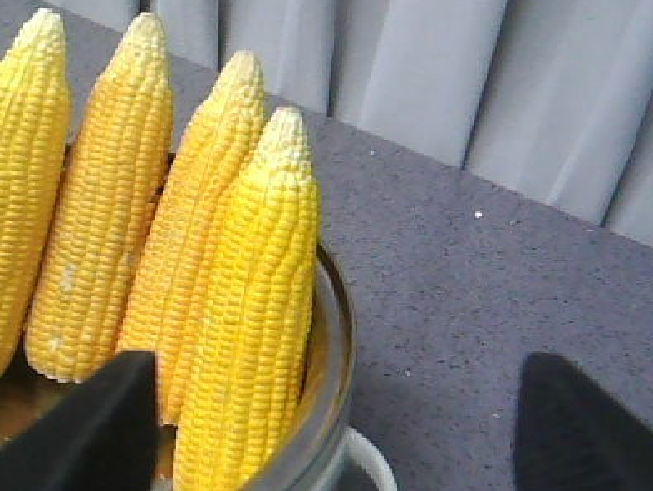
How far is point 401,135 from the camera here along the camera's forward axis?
72.1cm

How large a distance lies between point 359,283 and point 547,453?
477 millimetres

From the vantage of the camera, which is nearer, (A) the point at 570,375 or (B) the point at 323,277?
(A) the point at 570,375

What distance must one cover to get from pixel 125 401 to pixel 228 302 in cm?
25.3

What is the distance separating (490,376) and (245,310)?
0.241 meters

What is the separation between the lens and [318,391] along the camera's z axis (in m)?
0.342

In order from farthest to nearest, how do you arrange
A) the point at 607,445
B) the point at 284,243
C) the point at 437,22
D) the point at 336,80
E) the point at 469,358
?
1. the point at 336,80
2. the point at 437,22
3. the point at 469,358
4. the point at 284,243
5. the point at 607,445

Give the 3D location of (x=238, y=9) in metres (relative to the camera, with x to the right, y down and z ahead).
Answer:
(-0.080, -0.216, 0.746)

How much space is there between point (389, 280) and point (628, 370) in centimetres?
17.3

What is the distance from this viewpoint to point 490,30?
2.043ft

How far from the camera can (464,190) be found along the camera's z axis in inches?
27.29

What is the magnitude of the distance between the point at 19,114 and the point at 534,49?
0.412 metres

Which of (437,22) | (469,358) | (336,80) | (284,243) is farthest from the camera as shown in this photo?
(336,80)

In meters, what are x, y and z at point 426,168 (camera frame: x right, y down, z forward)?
(0.086, -0.066, 0.708)

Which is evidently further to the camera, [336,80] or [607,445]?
[336,80]

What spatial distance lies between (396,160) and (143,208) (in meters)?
0.353

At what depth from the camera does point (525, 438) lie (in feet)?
0.388

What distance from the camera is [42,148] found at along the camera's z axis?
14.72 inches

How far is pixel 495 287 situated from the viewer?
60.5 centimetres

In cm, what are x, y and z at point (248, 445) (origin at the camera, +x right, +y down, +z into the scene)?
(-3.3, 8.5, 35.7)

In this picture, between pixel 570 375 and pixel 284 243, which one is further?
pixel 284 243

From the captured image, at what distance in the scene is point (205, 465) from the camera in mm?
357

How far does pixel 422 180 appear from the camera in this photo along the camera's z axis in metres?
0.694
